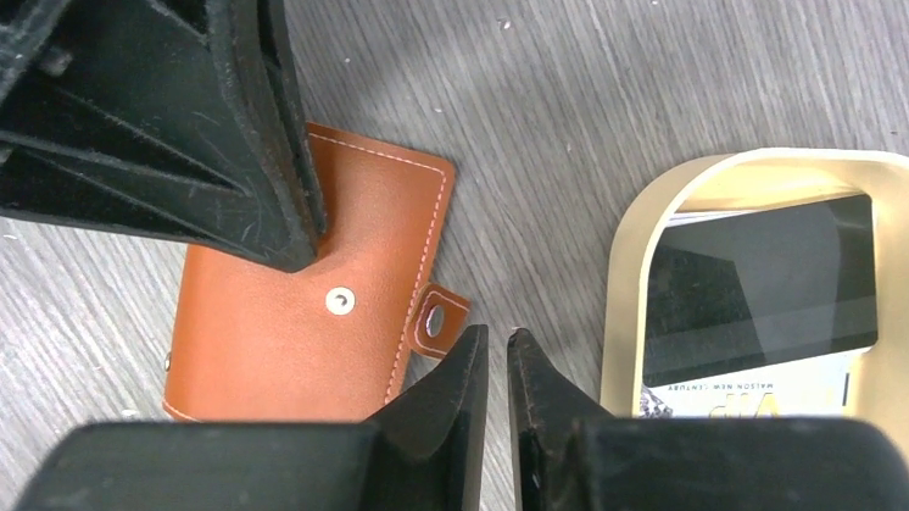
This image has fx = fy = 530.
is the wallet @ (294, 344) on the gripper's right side no
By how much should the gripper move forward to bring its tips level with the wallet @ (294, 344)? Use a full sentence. In the pointing direction, the distance still to close between the jaws and the wallet @ (294, 344) is 0.9 cm.
